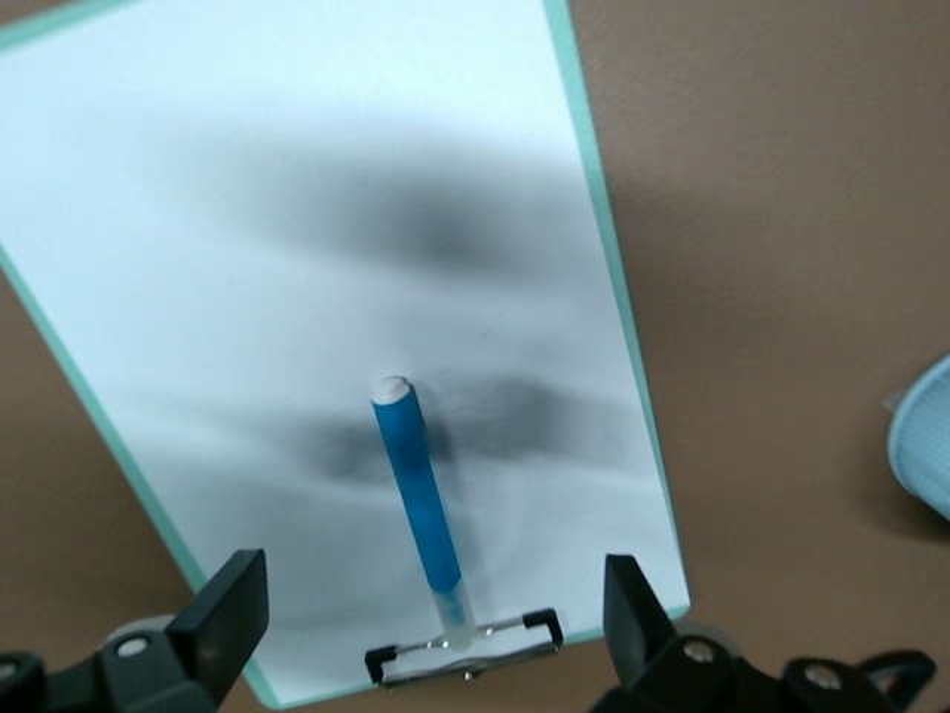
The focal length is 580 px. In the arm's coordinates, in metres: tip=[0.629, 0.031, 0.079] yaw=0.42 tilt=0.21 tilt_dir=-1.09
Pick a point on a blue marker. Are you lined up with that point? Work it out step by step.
Blue marker: at (420, 505)
Where the gripper would land: (447, 439)
Error right in the picture ≈ -0.012 m
Error up in the picture ≈ -0.023 m
Picture right, in the arm's axes = (cos(yaw), sin(yaw)) = (cos(0.42), sin(0.42)) = (0.913, 0.408)
Picture up, in the arm's axes = (-sin(yaw), cos(yaw)) = (-0.408, 0.913)
Move = error right × picture right + error up × picture up = -0.012 × (0.913, 0.408) + (-0.023) × (-0.408, 0.913) = (-0.002, -0.026) m
New position = tip + move = (0.629, 0.031) + (-0.002, -0.026) = (0.627, 0.005) m
Distance to move = √((-0.002)² + (-0.026)²) = 0.026 m
Lined up (within 0.02 m)? 0.026 ≥ 0.02, so no
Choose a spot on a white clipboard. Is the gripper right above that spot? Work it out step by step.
White clipboard: at (299, 223)
Where the gripper would land: (447, 439)
Error right in the picture ≈ -0.052 m
Error up in the picture ≈ 0.089 m
Picture right, in the arm's axes = (cos(yaw), sin(yaw)) = (cos(0.42), sin(0.42)) = (0.913, 0.408)
Picture up, in the arm's axes = (-sin(yaw), cos(yaw)) = (-0.408, 0.913)
Move = error right × picture right + error up × picture up = -0.052 × (0.913, 0.408) + 0.089 × (-0.408, 0.913) = (-0.084, 0.060) m
New position = tip + move = (0.629, 0.031) + (-0.084, 0.060) = (0.545, 0.091) m
Distance to move = √((-0.084)² + 0.060²) = 0.103 m
Lined up (within 0.02 m)? 0.103 ≥ 0.02, so no
